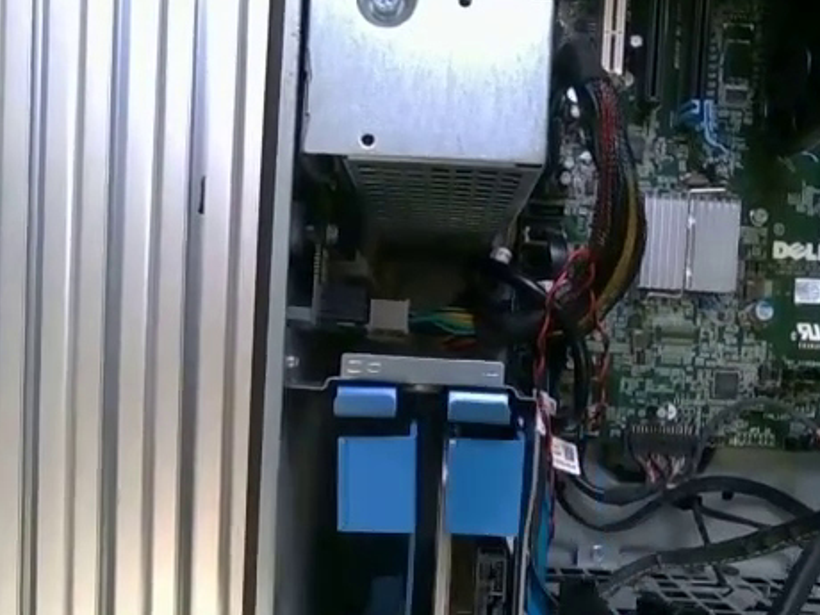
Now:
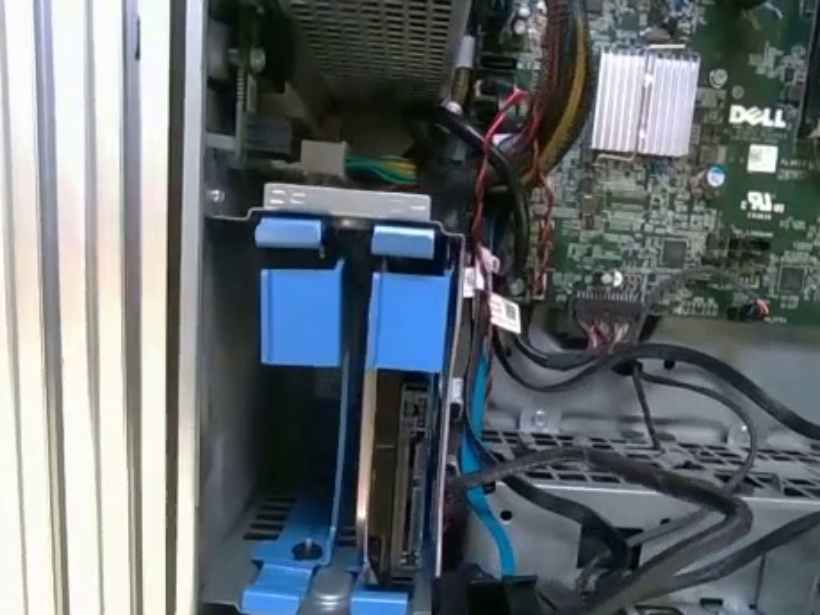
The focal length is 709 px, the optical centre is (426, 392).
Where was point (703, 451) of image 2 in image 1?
[771, 588]
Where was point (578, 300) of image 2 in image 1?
[633, 434]
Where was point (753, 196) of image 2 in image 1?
[802, 327]
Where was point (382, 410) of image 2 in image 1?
[457, 576]
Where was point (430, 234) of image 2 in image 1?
[504, 399]
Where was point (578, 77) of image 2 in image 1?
[631, 228]
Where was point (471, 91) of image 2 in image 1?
[520, 237]
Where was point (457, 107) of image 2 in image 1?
[507, 253]
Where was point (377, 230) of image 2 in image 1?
[452, 397]
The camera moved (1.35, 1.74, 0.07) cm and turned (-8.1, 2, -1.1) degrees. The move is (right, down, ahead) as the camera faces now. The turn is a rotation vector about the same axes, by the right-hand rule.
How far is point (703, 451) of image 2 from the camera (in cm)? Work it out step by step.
Match in image 1: (771, 588)
Lens distortion: small
With the camera's turn undone = (771, 588) rotated by (8.1, -2, 1.1) degrees = (729, 487)
Parallax in y = 487 - 451 = 36 px
Pixels from centre = 487 - 392 = 95 px
Depth = (focal length · move down - pixels from centre · move ahead) / parallax = (709 · 1.74 - 95 · 0.07) / 36 = (1233.66 - 6.65) / 36 = 1227.01 / 36 = 34.1 cm
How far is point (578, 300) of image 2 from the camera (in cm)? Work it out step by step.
Match in image 1: (633, 434)
Lens distortion: small
With the camera's turn undone = (633, 434) rotated by (8.1, -2, 1.1) degrees = (607, 337)
Parallax in y = 337 - 300 = 37 px
Pixels from centre = 337 - 392 = -55 px
Depth = (focal length · move down - pixels from centre · move ahead) / parallax = (709 · 1.74 - (-55) · 0.07) / 37 = (1233.66 - (-3.85)) / 37 = 1237.51 / 37 = 33.4 cm
